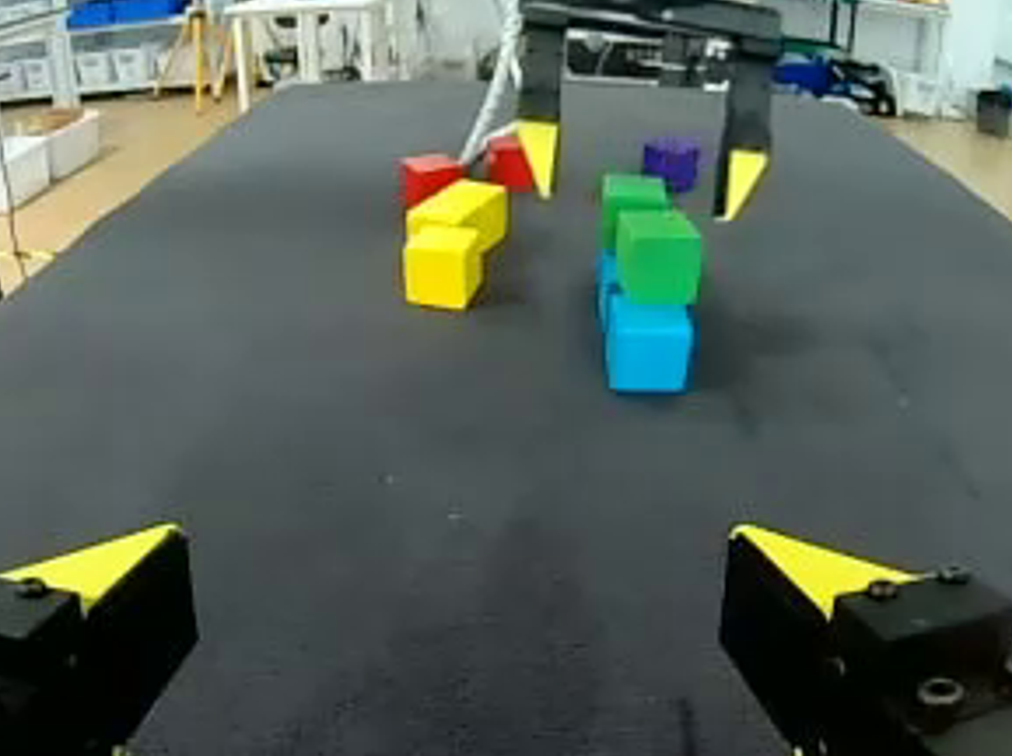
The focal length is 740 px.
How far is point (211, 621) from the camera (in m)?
0.187
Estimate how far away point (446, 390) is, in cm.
29.7
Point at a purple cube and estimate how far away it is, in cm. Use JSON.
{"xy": [667, 155], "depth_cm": 50.5}
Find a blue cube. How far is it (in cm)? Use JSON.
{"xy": [646, 337], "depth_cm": 28.5}
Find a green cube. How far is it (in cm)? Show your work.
Location: (660, 250)
Endpoints: (660, 211), (660, 302)
Size in pixels = 302 − 211 = 91 px
Real size ≈ 3.7 cm
Distance from the camera = focal length × real size ÷ size in pixels = 740 × 3.7 ÷ 91 = 30.1 cm
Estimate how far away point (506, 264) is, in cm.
40.5
